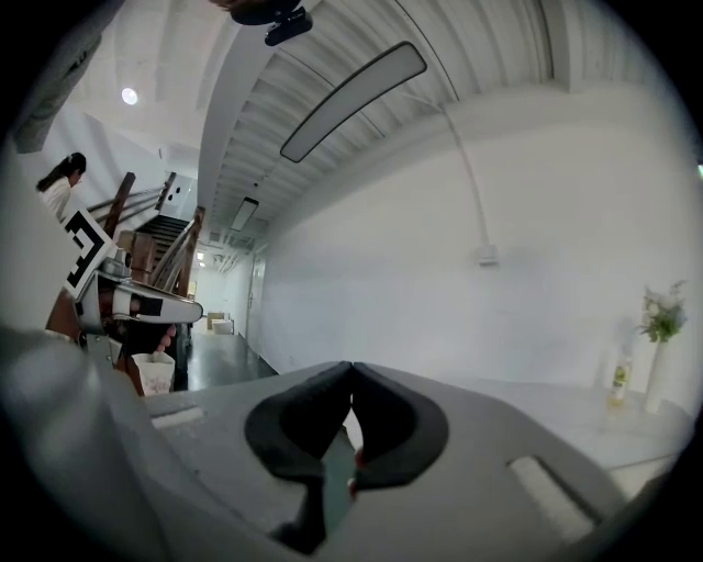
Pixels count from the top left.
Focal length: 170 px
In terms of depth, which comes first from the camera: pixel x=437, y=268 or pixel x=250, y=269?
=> Pixel x=437, y=268
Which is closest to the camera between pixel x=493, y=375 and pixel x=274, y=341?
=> Pixel x=493, y=375
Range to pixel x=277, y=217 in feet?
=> 9.2 ft
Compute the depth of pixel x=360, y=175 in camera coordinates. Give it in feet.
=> 4.5 ft
